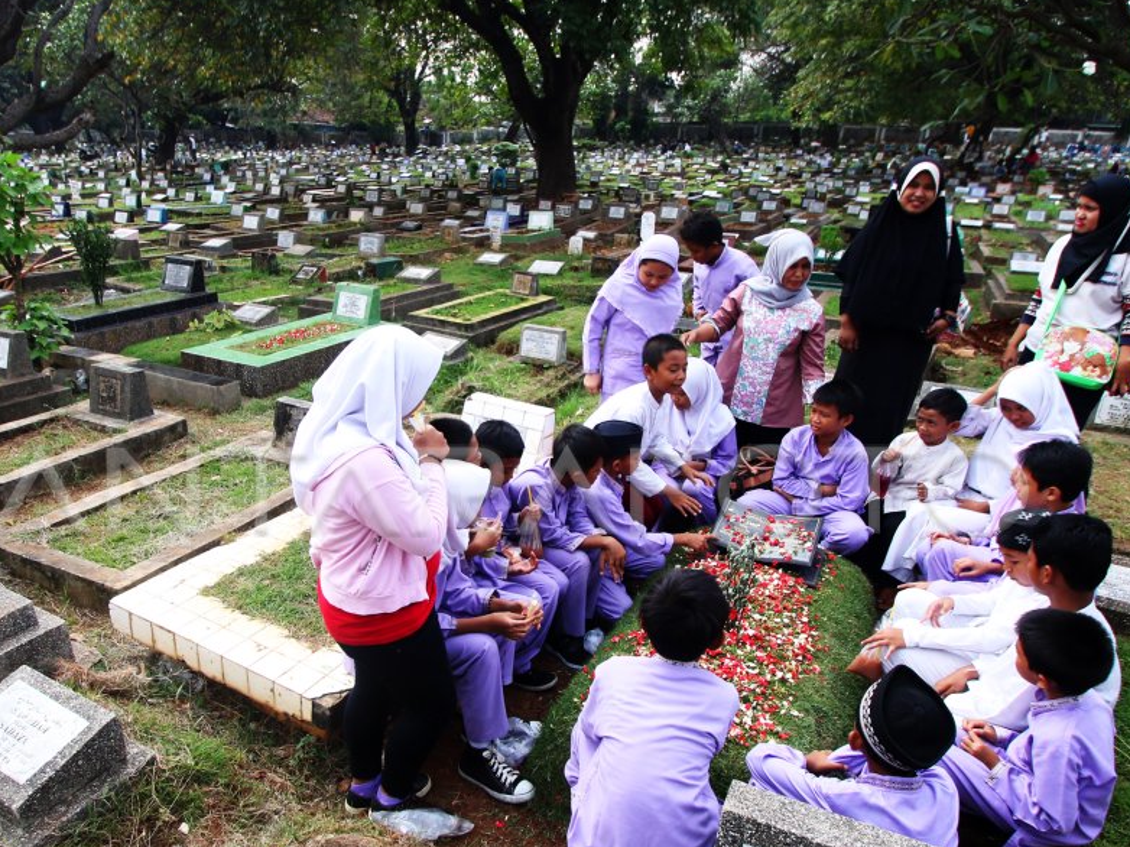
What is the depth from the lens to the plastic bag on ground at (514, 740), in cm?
330.3
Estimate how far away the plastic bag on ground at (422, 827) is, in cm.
296.3
